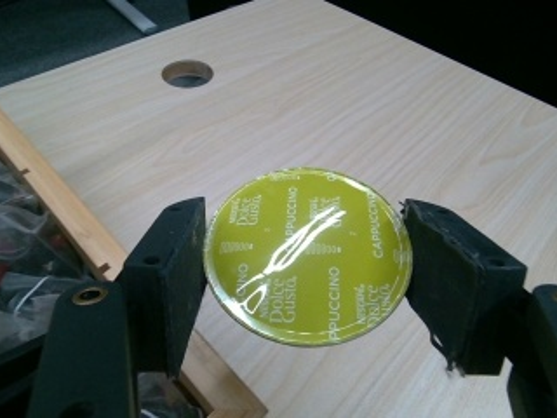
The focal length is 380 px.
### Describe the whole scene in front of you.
My two black gripper fingers are on either side of a round, shiny yellow-green coffee capsule with white lettering, above a light wood-grain tabletop. The tabletop has a round hole in it, and to the left is a wooden-edged box with clear plastic packaging inside. Dark carpet is visible in the upper left background.

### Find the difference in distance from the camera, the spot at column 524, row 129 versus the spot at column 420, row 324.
5.4 inches

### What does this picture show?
It shows a yellow-green Dolce Gusto cappuccino capsule between the black fingers of my gripper, over a pale wooden table.

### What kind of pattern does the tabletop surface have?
Light wood grain

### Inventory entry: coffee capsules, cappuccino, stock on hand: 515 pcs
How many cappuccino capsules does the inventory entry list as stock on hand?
The entry lists 515 pcs on hand.

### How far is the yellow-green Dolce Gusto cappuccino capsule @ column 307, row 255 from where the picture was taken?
3.2 inches

